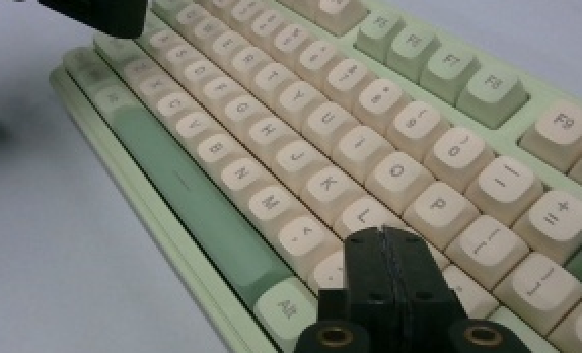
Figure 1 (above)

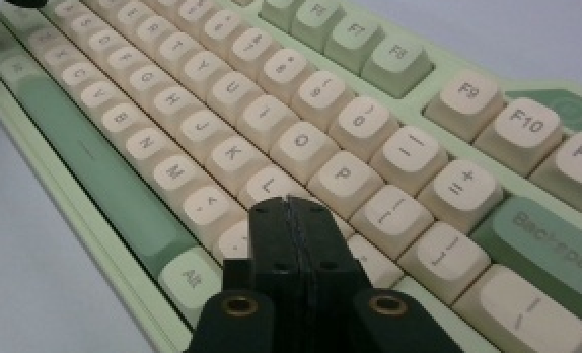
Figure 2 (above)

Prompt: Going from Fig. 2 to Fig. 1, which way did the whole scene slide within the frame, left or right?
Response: right

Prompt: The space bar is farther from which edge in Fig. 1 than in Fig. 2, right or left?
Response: left

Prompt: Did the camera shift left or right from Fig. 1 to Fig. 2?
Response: right

